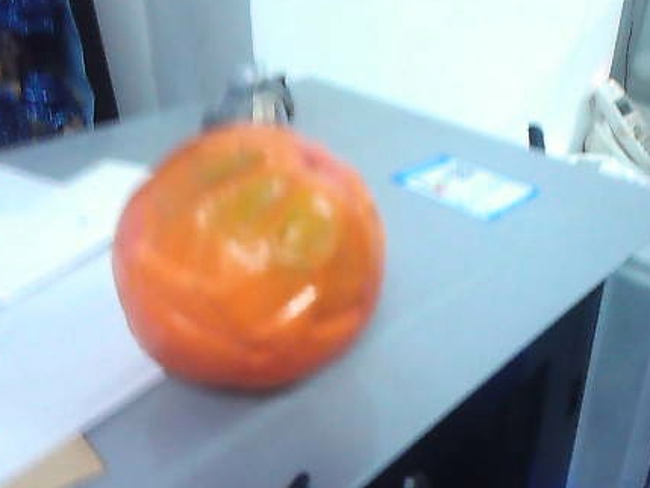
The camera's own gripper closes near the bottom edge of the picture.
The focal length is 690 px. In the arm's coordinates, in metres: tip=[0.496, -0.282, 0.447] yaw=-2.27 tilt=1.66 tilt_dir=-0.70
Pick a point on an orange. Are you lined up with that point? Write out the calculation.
Orange: pixel (249, 253)
Where the gripper would land if lowered vertically: below the picture
Gap right in the picture ~ -0.037 m
Gap up in the picture ~ 0.083 m
Picture right, in the arm's axes = (cos(yaw), sin(yaw)) = (cos(-2.27), sin(-2.27)) = (-0.644, -0.765)
Picture up, in the arm's axes = (-sin(yaw), cos(yaw)) = (0.765, -0.644)
Move = gap right * picture right + gap up * picture up = -0.037 * (-0.644, -0.765) + 0.083 * (0.765, -0.644) = (0.087, -0.025) m
Goal = tip + move = (0.496, -0.282) + (0.087, -0.025) = (0.583, -0.307) m
Length of the move = sqrt(0.087**2 + (-0.025)**2) = 0.091 m
Lined up (within 0.02 m)? 0.091 >= 0.02, so no
